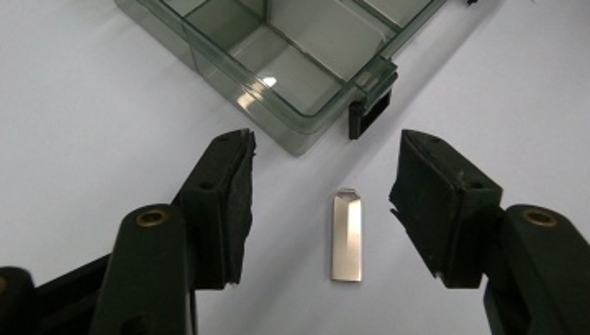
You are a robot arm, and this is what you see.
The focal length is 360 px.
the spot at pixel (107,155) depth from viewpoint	15.5 centimetres
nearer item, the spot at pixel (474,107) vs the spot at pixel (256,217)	the spot at pixel (256,217)
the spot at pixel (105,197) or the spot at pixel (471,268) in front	the spot at pixel (471,268)
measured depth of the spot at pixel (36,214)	14.3 centimetres
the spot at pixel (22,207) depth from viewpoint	14.4 centimetres
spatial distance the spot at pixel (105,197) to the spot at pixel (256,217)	6.3 centimetres
